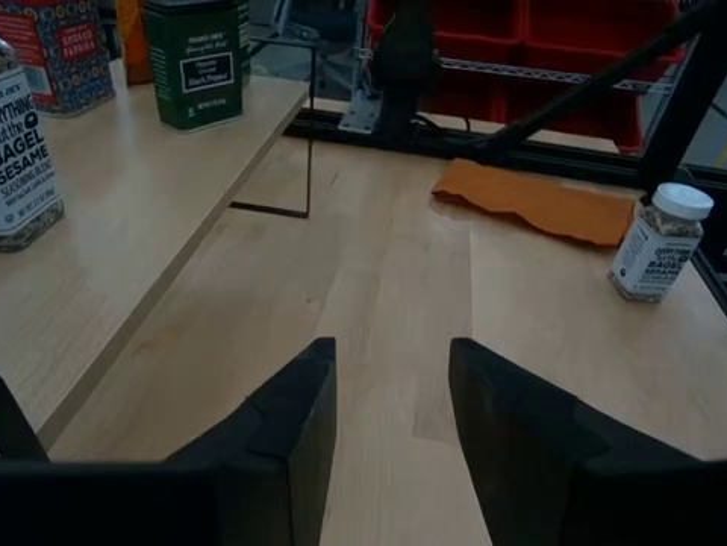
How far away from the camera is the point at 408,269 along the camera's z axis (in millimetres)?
494

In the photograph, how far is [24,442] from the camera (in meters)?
0.145

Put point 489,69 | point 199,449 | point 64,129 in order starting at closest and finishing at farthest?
point 199,449 < point 64,129 < point 489,69

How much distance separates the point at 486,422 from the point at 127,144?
1.049ft

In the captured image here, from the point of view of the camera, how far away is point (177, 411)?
33.5 cm

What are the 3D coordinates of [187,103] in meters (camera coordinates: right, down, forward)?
(-0.122, -0.117, 0.337)

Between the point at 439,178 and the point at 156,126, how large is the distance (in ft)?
1.327

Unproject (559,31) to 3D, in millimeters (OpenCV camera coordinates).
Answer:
(774, -954, 1953)

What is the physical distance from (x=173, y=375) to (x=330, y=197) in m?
0.308

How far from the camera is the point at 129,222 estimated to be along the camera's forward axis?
25.4cm

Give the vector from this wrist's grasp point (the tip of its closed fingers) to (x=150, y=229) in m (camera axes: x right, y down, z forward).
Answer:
(-0.117, -0.043, 0.141)

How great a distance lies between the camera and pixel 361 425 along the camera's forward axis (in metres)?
0.343

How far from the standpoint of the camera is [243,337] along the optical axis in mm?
399

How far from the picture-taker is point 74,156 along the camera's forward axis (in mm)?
305

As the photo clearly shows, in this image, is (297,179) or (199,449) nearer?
(199,449)

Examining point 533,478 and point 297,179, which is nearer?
point 533,478

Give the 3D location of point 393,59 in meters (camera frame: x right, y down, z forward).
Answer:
(0.038, -0.274, 0.633)

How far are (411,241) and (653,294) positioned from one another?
0.243 metres

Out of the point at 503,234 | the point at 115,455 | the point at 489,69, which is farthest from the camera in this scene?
the point at 489,69

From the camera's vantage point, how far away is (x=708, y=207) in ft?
1.414

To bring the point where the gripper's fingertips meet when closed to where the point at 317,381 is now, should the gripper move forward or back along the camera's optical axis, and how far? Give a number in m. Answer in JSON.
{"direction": "back", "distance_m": 0.028}

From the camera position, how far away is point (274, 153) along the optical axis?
682mm

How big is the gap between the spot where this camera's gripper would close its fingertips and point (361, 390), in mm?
267

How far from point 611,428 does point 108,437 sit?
330mm

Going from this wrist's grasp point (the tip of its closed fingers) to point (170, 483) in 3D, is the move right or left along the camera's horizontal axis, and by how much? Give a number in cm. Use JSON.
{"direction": "left", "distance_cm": 2.1}

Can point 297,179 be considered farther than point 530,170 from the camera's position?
No

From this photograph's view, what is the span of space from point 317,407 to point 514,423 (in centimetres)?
3.0
